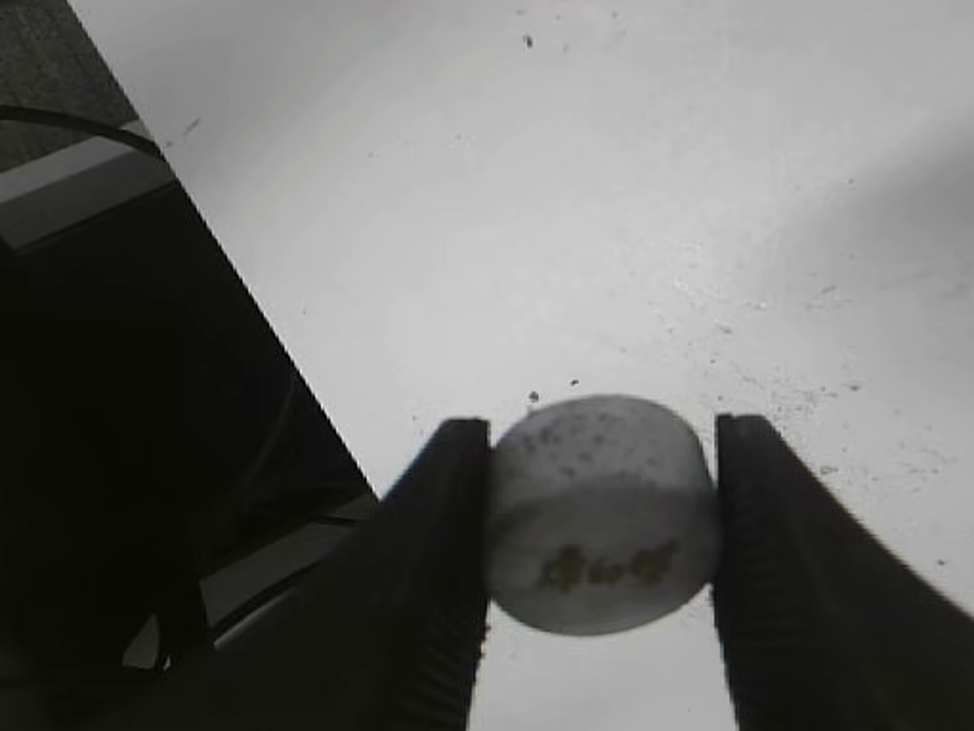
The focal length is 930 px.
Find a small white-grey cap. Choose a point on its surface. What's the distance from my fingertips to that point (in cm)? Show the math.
Where the fingertips would meet: pixel (606, 490), depth ≈ 12.1 cm
Small white-grey cap: pixel (596, 516), depth ≈ 10.8 cm
Ahead = object depth - fingertip depth = 10.8 - 12.1 = -1.3 cm
Right of the fingertips ≈ -0.1 cm
Down from the fingertips ≈ 0.0 cm
Total distance = sqrt(ahead^2 + right^2 + down^2) = sqrt((-1.3)^2 + (-0.1)^2 + 0.0^2) = 1.3 cm
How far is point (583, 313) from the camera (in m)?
0.244
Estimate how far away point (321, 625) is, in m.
0.075
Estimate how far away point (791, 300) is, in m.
0.223
